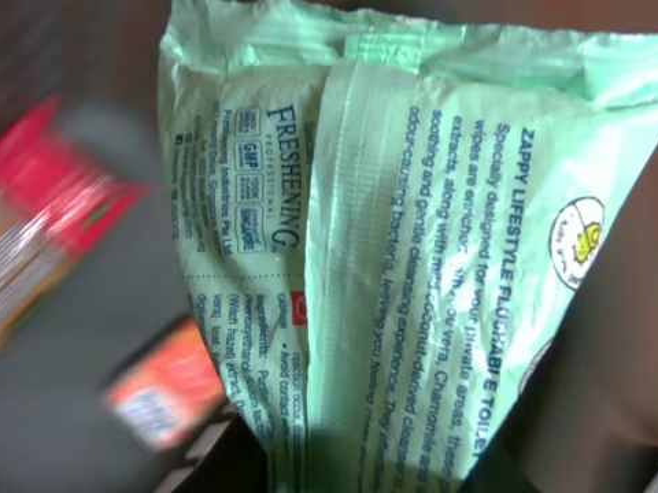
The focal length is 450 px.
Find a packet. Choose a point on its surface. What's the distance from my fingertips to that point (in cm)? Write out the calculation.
Where the fingertips would meet: at (345, 405), depth ≈ 9.5 cm
Packet: at (488, 141), depth ≈ 6.0 cm
Forward = object depth − fingertip depth = 6.0 − 9.5 = -3.5 cm
Right of the fingertips ≈ 2.0 cm
Down from the fingertips ≈ -4.8 cm
Straight-line distance = √(forward² + right² + down²) = √((-3.5)² + 2.0² + (-4.8)²) = 6.3 cm
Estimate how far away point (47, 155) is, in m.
0.26
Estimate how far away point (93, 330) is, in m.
0.30
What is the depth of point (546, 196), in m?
0.06
